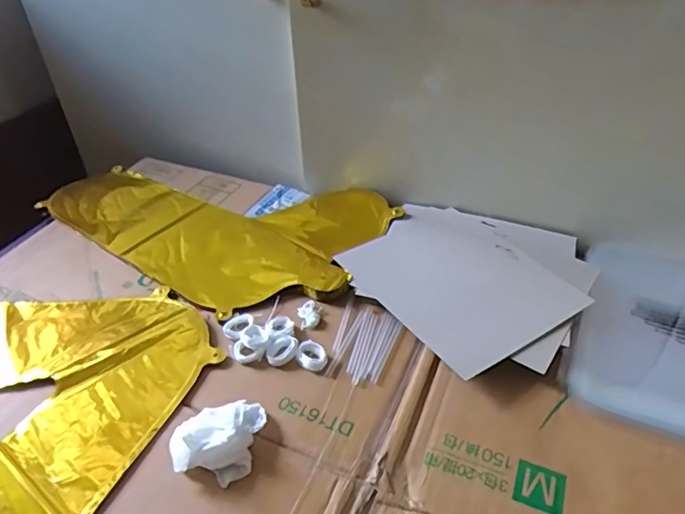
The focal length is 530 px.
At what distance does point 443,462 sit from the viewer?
395mm

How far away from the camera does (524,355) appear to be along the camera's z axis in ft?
1.468

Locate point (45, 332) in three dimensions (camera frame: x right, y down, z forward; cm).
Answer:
(-27.4, 7.0, 49.4)

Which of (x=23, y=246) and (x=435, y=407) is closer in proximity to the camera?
(x=435, y=407)

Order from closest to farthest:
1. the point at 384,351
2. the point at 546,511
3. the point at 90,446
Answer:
1. the point at 546,511
2. the point at 90,446
3. the point at 384,351

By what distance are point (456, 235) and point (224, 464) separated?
1.104ft

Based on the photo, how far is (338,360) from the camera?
1.536ft

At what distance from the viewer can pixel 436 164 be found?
2.293ft

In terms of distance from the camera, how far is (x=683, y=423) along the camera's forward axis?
0.426 meters

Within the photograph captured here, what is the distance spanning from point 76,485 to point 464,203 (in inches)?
21.32

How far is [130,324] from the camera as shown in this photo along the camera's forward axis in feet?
1.640

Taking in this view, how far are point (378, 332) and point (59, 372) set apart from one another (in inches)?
11.02

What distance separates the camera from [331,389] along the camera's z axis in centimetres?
44.9

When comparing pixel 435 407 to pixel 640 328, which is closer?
pixel 435 407

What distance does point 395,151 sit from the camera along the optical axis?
0.673m

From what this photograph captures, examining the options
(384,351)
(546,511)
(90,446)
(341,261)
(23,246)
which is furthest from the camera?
(23,246)

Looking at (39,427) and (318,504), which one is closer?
(318,504)

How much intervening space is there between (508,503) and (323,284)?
0.829ft

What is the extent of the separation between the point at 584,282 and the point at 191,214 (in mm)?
446

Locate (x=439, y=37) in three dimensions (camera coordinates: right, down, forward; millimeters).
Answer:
(116, -263, 639)

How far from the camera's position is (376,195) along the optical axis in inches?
25.63

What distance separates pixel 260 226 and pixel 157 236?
11.7cm

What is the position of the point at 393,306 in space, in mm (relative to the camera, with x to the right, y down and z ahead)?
(49, 48, 513)
